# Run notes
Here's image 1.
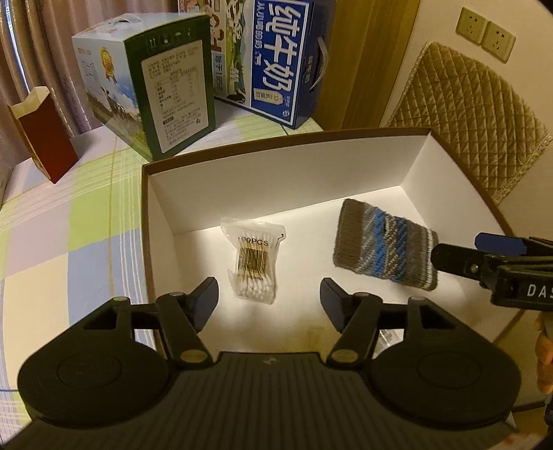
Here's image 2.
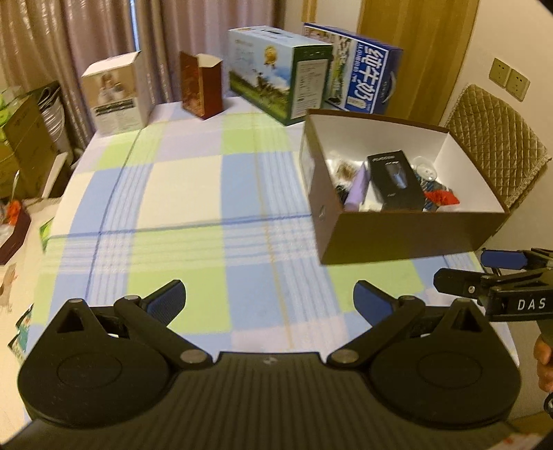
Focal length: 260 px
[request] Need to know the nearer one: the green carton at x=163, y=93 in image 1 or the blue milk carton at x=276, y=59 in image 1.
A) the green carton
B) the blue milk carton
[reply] A
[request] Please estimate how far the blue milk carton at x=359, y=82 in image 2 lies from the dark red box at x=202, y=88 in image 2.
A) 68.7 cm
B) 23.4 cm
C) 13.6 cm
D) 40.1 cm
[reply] D
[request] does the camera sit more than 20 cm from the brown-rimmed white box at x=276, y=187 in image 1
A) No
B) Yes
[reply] B
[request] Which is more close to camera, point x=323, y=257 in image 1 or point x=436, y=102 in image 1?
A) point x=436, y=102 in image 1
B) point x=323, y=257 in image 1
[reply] B
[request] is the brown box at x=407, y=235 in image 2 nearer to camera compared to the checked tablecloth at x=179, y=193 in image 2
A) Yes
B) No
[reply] A
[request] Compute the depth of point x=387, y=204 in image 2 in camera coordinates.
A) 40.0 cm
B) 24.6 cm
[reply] A
